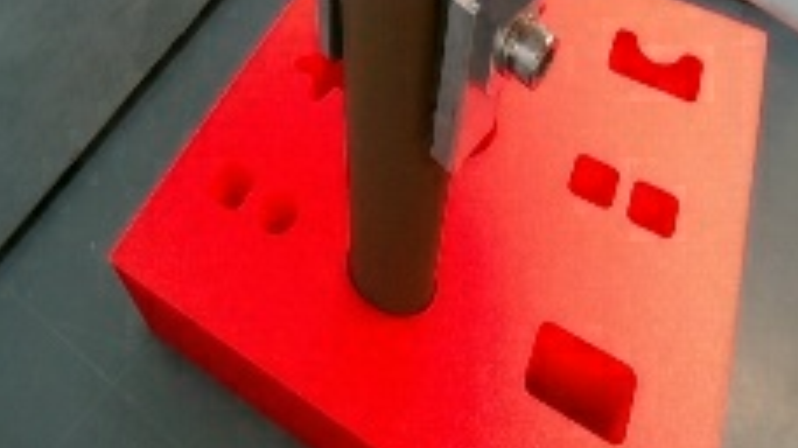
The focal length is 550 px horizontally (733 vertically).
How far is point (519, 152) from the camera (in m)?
0.241
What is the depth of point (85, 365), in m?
0.259
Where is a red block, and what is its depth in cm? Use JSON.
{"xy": [554, 418], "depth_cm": 18.7}
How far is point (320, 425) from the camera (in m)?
0.203
